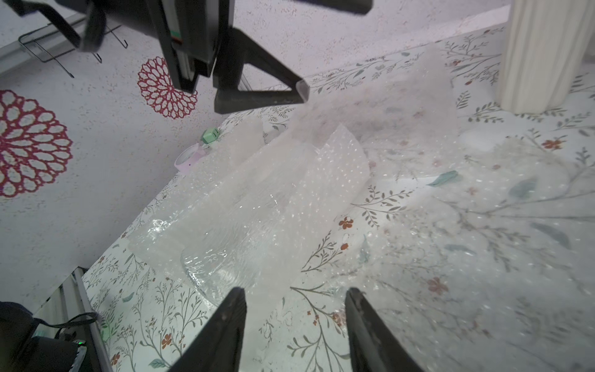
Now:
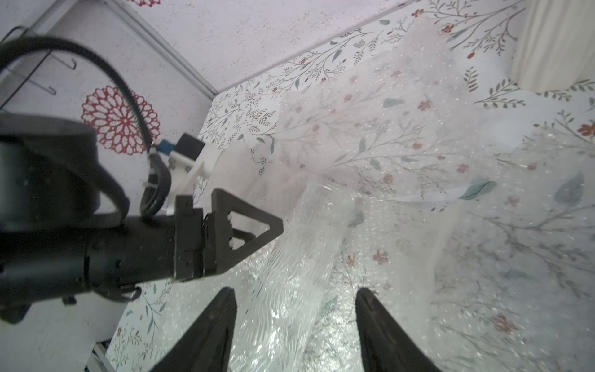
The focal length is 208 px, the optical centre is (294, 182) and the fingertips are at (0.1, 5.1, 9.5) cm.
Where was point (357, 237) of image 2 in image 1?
[331, 206]
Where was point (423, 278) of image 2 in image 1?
[377, 243]
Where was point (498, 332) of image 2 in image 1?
[430, 292]
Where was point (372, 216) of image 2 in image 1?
[349, 191]
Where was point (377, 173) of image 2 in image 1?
[364, 160]
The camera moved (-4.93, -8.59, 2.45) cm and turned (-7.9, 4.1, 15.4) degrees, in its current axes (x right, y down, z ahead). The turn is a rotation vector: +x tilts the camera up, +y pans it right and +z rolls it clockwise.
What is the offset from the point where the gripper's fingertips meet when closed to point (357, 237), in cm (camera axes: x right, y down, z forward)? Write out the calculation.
Same point in image 1: (331, 206)
Lens distortion: small
With the camera's turn undone = (331, 206) rotated by (7.9, -4.1, -15.4) degrees = (317, 169)
Disparity in y = 169 - 237 = -68 px
Pixels from centre = 169 - 182 = -13 px
Depth = (focal length * move down - pixels from centre * move ahead) / disparity = (208 * (-8.59) - (-13) * 2.45) / (-68) = (-1786.72 - (-31.85)) / (-68) = -1754.87 / (-68) = 25.8 cm
Right of the camera: about 7.9 cm
Down from the camera: about 6.3 cm
From the fingertips = (right, down, depth) - fingertips = (7.9, 6.3, 25.8) - (0.1, 5.1, 9.5) = (7.8, 1.2, 16.3) cm
Between the fingers? no
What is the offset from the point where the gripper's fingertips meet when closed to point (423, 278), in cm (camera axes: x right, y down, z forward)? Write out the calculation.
Same point in image 1: (377, 243)
Lens distortion: small
With the camera's turn undone = (377, 243) rotated by (7.9, -4.1, -15.4) degrees = (367, 191)
Disparity in y = 191 - 278 = -87 px
Pixels from centre = 191 - 182 = 9 px
Depth = (focal length * move down - pixels from centre * move ahead) / disparity = (208 * (-8.59) - 9 * 2.45) / (-87) = (-1786.72 - 22.05) / (-87) = -1808.77 / (-87) = 20.8 cm
Right of the camera: about 12.9 cm
Down from the camera: about 9.0 cm
From the fingertips = (right, down, depth) - fingertips = (12.9, 9.0, 20.8) - (0.1, 5.1, 9.5) = (12.8, 3.9, 11.3) cm
Between the fingers? no
